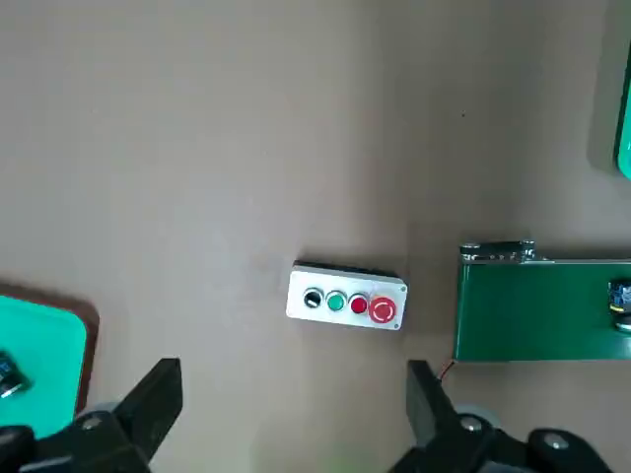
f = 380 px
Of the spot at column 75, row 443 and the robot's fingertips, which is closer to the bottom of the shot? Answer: the spot at column 75, row 443
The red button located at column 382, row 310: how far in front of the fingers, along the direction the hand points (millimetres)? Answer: around 373 mm
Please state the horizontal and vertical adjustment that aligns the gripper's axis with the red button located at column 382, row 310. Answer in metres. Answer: 0.09 m right / 0.09 m down
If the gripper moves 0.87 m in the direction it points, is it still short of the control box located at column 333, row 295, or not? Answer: no
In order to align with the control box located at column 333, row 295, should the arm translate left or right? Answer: right
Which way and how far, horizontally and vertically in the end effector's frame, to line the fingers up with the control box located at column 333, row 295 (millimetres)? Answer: 25 mm right / 74 mm down
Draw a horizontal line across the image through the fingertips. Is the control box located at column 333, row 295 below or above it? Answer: above
